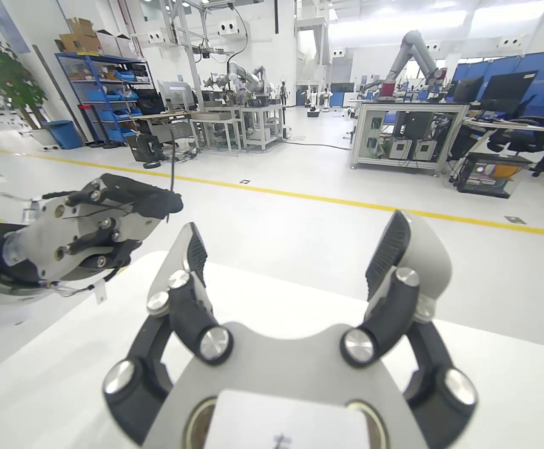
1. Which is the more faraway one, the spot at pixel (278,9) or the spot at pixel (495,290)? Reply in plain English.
It's the spot at pixel (278,9).
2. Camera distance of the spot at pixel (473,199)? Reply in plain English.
I'd estimate 7.2 feet.
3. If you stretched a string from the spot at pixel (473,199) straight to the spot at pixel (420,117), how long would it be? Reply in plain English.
Roughly 4.9 feet.
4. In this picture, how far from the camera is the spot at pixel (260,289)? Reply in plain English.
1.5 feet or so.
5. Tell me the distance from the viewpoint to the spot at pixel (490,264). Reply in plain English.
Estimated at 4.6 feet.
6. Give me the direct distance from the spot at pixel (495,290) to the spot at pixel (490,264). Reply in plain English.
It's about 0.9 feet.
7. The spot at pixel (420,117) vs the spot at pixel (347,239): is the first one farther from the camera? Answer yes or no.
yes
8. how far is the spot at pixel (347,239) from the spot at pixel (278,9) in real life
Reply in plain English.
Estimated: 22.7 feet.
